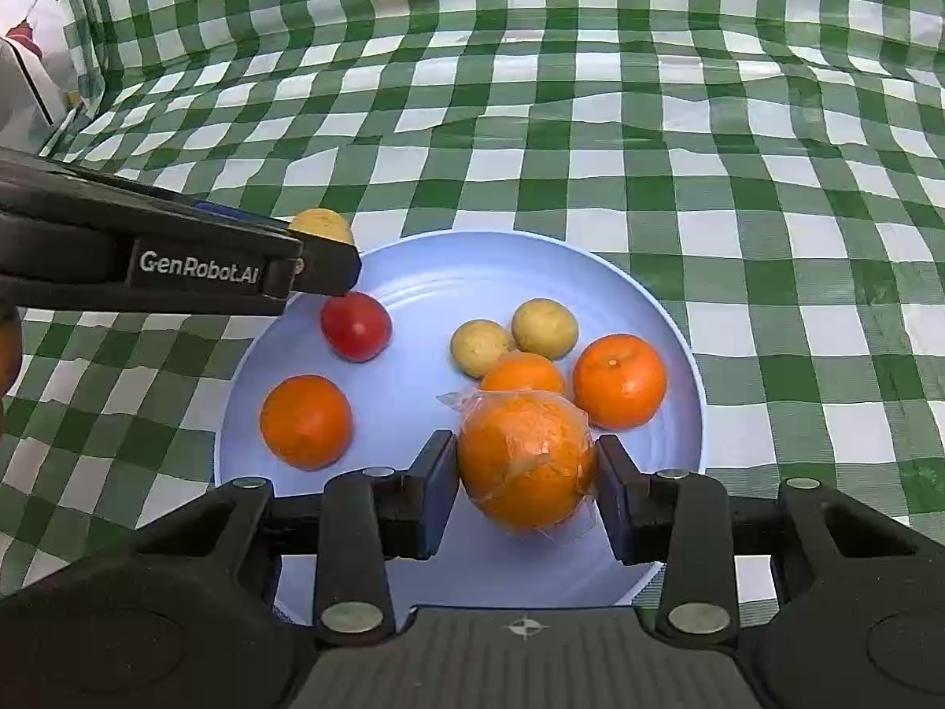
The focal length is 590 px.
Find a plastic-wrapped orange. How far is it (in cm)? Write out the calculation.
Pixel: (525, 447)
Endpoints: (526, 391), (526, 529)
Apparent size = 529 - 391 = 138 px
Physical size ≈ 3.2 cm
Distance = focal length × physical size / apparent size = 590 × 3.2 / 138 = 13.7 cm
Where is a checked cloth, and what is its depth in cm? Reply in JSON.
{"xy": [817, 56], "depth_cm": 42.7}
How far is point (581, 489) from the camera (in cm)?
12.7
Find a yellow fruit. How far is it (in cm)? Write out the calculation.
Pixel: (542, 326)
Endpoints: (514, 317), (577, 338)
Apparent size = √((577 - 514)² + (338 - 317)²) = 66 px
Physical size ≈ 2.9 cm
Distance = focal length × physical size / apparent size = 590 × 2.9 / 66 = 25.9 cm
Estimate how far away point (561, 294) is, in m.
0.274
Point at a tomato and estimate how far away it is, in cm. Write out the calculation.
Pixel: (355, 319)
Endpoints: (330, 344), (381, 305)
Apparent size = √((381 - 330)² + (344 - 305)²) = 64 px
Physical size ≈ 3.0 cm
Distance = focal length × physical size / apparent size = 590 × 3.0 / 64 = 27.7 cm
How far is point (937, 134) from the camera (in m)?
0.363
